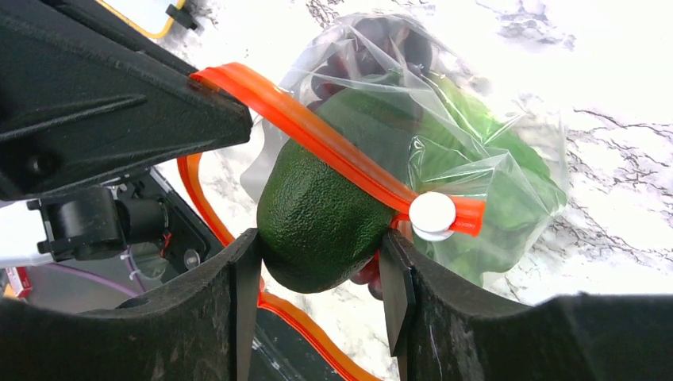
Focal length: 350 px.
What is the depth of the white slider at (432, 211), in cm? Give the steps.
Real size ≈ 1.8 cm
Endpoints: (432, 192), (432, 240)
Size in the image = 240 − 192 = 48 px
Distance from the camera = focal length × real size / size in the image = 350 × 1.8 / 48 = 13.1 cm
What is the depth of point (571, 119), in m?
0.274
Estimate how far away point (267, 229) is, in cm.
12.8
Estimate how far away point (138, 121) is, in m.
0.117
